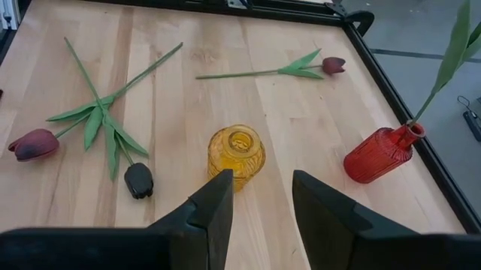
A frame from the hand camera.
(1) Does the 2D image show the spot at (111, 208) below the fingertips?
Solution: Yes.
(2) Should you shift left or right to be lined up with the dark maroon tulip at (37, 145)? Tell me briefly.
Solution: The answer is left.
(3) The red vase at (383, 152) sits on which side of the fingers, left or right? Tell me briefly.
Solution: Right for the red vase at (383, 152).
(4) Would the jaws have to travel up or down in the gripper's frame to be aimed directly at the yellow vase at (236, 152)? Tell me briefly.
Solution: Go down.
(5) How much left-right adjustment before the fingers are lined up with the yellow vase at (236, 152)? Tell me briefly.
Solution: That's 17 mm to the left.
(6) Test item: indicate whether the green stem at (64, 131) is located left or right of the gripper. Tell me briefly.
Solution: For the green stem at (64, 131), it's left.
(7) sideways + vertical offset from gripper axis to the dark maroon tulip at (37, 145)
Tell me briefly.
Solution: It's 264 mm to the left and 59 mm down.
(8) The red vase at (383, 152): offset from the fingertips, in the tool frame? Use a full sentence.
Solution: Shift 196 mm to the right, 91 mm down and 227 mm forward.
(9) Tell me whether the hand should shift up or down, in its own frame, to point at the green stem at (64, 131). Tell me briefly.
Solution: It's down.
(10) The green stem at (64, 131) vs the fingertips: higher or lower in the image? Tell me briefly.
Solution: In the image, the green stem at (64, 131) appears higher than the fingertips.
